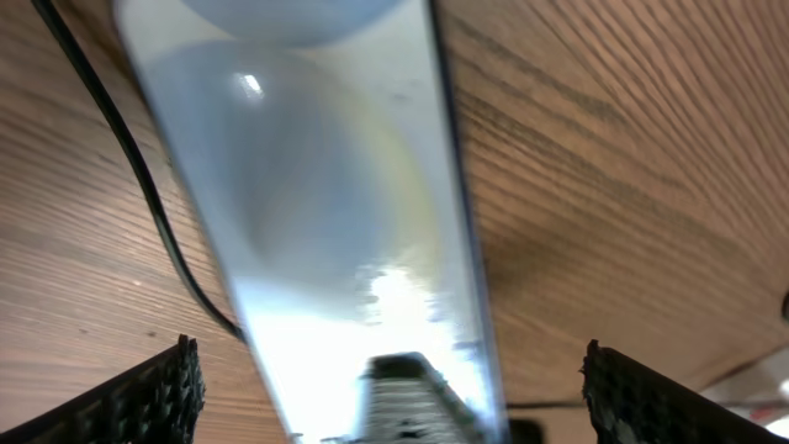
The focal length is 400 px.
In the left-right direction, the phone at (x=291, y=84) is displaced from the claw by 3.7 cm to the left.
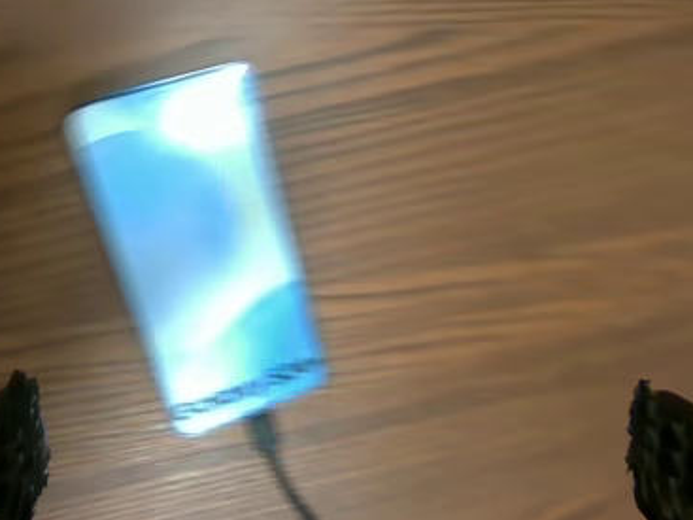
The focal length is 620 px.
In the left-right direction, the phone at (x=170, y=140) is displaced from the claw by 6.9 cm to the left.
